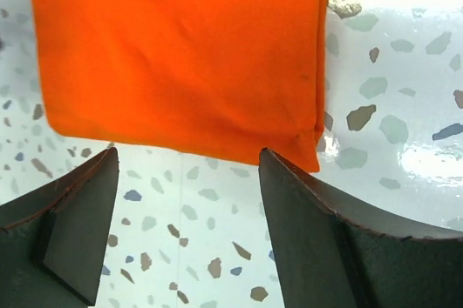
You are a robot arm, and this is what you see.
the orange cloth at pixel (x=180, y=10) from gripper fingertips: 4.5 inches
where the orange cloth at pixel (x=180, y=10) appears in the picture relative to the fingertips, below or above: above
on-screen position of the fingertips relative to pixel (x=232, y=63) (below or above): below
